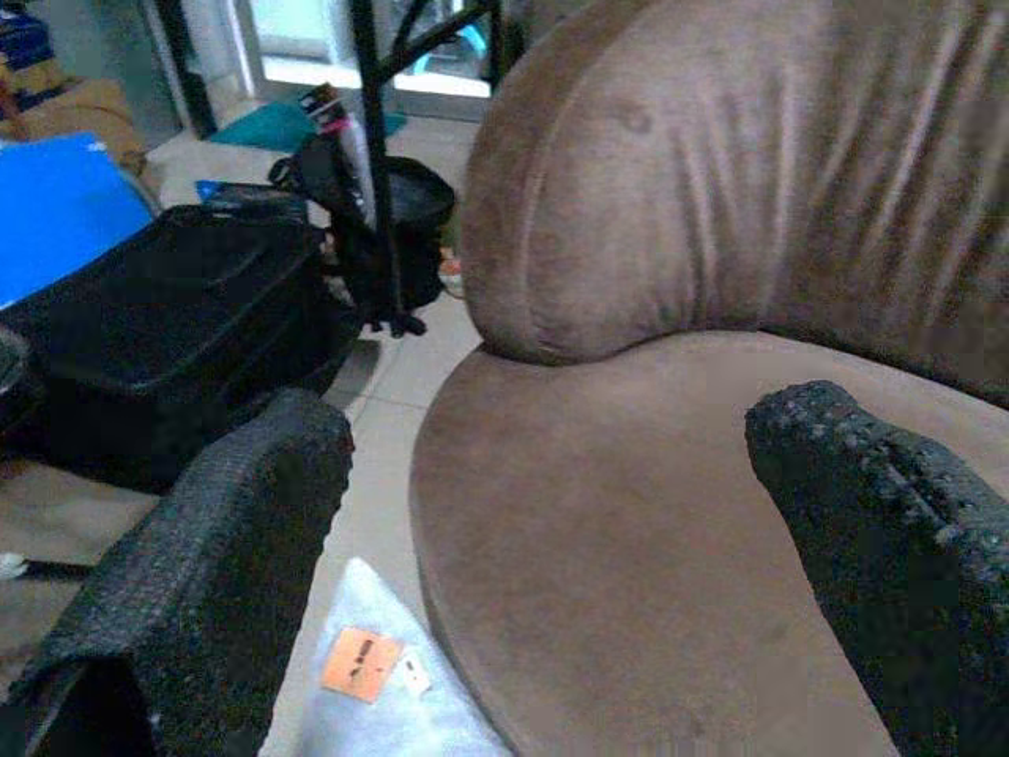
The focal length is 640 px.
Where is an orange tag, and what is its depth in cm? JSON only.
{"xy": [363, 658], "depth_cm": 46.3}
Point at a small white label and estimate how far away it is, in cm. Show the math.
Location: (418, 682)
Edges: (403, 652), (423, 692)
Size in the image = √((423 - 403)² + (692 - 652)²) = 45 px
Actual size ≈ 3.1 cm
Distance from the camera = focal length · actual size / size in the image = 640 · 3.1 / 45 = 44.1 cm
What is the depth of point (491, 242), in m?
0.576
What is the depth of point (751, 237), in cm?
64.4
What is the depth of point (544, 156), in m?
0.545
